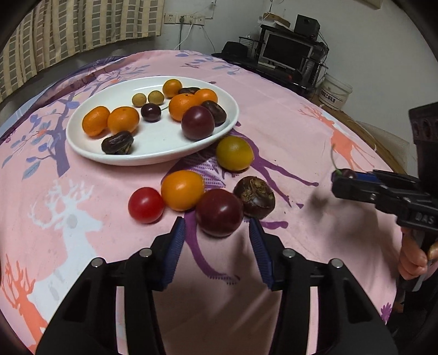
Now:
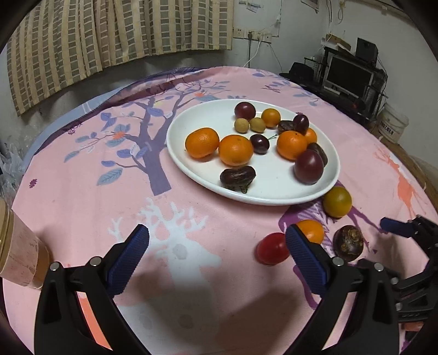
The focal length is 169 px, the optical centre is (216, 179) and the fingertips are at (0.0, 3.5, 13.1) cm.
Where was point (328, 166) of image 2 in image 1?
[226, 120]
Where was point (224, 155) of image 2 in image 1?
[111, 126]
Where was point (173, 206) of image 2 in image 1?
[70, 182]
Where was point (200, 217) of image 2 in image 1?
[88, 187]
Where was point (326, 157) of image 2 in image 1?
[225, 113]
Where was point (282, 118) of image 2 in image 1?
[183, 87]
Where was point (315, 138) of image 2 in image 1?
[214, 98]
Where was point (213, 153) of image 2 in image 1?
[107, 128]
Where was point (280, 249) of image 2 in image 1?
[147, 204]
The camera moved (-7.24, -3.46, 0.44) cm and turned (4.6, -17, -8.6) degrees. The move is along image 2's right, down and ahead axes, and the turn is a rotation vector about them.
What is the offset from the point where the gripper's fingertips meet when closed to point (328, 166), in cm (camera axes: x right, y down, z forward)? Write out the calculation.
In image 1: (226, 120)
Lens distortion: too large to triangulate
Depth ≈ 20.1 cm
Right of the camera ≈ 15.9 cm
Down from the camera ≈ -1.9 cm
Offset = (right, down, depth) − fingertips = (15.9, -1.9, 20.1) − (0.0, 3.5, 13.1) = (15.9, -5.4, 7.0) cm
Between the fingers? no
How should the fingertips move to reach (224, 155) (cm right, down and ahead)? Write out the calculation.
In image 1: (111, 126)
Lens distortion: too large to triangulate
Depth ≈ 19.7 cm
Right of the camera = (x − centre x) × depth ÷ focal length = (224 − 216) × 19.7 ÷ 169 = 0.9 cm
Down from the camera = (y − centre y) × depth ÷ focal length = (155 − 179) × 19.7 ÷ 169 = -2.8 cm
Offset = (right, down, depth) − fingertips = (0.9, -2.8, 19.7) − (0.0, 3.5, 13.1) = (0.9, -6.3, 6.6) cm
Between the fingers? no
